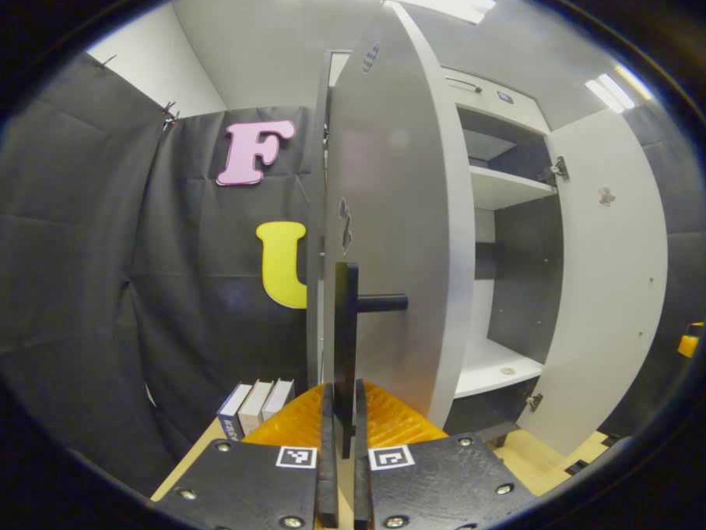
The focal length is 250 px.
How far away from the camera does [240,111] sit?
185mm

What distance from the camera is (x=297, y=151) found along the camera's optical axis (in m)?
0.195

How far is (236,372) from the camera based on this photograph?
195 mm

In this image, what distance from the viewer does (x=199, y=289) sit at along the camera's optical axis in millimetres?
186

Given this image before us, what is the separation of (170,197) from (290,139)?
12.9 centimetres

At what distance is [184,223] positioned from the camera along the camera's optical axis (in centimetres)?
18.3

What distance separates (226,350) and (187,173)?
0.626ft

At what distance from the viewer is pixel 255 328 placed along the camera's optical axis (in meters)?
0.199

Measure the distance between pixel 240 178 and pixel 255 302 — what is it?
12.4cm

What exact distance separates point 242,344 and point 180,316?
66mm

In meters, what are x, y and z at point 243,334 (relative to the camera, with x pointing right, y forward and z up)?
(-0.096, 0.197, -0.070)

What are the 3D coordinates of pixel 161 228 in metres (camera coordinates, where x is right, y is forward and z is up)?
(-0.175, 0.177, 0.037)

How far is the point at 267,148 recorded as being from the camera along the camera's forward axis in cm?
19.1

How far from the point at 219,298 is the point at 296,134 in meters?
0.180

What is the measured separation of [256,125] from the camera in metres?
0.187

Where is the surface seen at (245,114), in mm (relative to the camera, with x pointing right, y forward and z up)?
(-104, 186, 169)

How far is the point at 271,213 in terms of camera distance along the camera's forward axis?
0.194m
